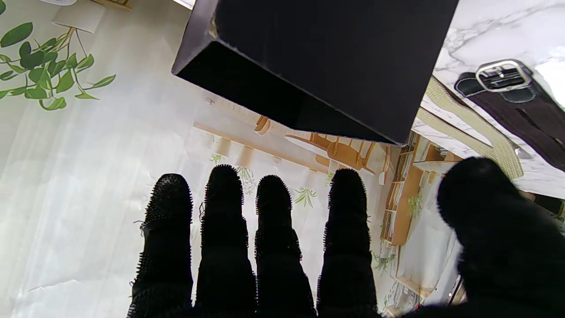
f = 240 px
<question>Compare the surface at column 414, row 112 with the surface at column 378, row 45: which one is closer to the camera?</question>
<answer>the surface at column 378, row 45</answer>
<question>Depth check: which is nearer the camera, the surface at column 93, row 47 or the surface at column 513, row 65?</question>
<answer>the surface at column 513, row 65</answer>
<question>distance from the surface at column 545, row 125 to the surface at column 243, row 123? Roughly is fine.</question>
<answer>52 cm</answer>
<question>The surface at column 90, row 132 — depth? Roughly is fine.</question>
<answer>42 cm</answer>
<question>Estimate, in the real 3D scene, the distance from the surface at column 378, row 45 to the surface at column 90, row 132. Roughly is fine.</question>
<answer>47 cm</answer>
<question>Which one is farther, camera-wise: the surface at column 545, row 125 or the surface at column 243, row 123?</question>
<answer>the surface at column 243, row 123</answer>
